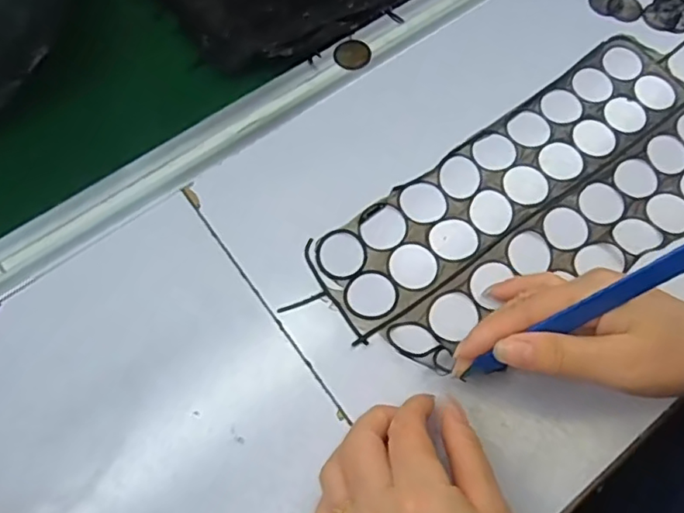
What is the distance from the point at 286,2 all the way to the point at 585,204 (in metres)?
0.267

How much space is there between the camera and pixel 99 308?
369 mm

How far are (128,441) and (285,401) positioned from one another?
0.088 metres

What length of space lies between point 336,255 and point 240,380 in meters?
0.096

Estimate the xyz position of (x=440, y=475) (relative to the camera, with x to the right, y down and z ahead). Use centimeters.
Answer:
(4.5, 10.0, 26.9)

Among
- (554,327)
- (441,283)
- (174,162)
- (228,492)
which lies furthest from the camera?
(174,162)

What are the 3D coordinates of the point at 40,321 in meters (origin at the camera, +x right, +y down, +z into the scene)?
(-0.180, 0.038, 0.365)

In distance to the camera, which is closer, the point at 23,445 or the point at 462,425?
the point at 462,425

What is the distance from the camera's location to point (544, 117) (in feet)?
1.343

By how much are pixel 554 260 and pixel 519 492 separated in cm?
14.2

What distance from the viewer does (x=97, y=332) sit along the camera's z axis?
36.3cm

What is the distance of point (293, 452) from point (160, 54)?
312mm

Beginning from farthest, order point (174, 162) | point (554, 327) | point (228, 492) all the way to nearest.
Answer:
point (174, 162)
point (228, 492)
point (554, 327)

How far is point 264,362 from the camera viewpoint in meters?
0.356

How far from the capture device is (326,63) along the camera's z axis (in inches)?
16.98

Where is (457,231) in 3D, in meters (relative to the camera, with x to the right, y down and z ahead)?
(0.076, -0.017, 0.381)

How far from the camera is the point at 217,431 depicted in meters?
0.342

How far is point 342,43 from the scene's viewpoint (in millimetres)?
441

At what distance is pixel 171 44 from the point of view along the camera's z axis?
450 mm

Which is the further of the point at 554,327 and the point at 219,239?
the point at 219,239

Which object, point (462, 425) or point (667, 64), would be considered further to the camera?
point (667, 64)

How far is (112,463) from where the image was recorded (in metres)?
0.336

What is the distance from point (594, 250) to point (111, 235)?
1.032 ft
